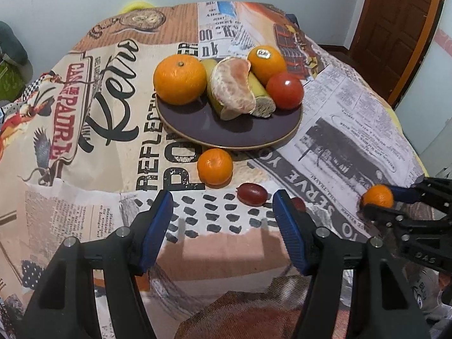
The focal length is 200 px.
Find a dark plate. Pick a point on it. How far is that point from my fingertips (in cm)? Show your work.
Where the fingertips would meet: at (223, 194), depth ≈ 13.1 cm
Dark plate: at (194, 121), depth ≈ 23.3 cm
Forward = object depth - fingertip depth = 23.3 - 13.1 = 10.2 cm
Right of the fingertips ≈ -3.5 cm
Down from the fingertips ≈ -6.1 cm
Distance = √(forward² + right² + down²) = √(10.2² + (-3.5)² + (-6.1)²) = 12.4 cm
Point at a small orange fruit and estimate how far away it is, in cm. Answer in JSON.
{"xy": [180, 81], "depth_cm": 20.9}
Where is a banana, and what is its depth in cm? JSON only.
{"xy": [264, 105], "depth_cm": 22.9}
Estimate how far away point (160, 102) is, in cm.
23.3
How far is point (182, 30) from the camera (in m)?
0.420
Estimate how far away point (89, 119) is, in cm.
21.8
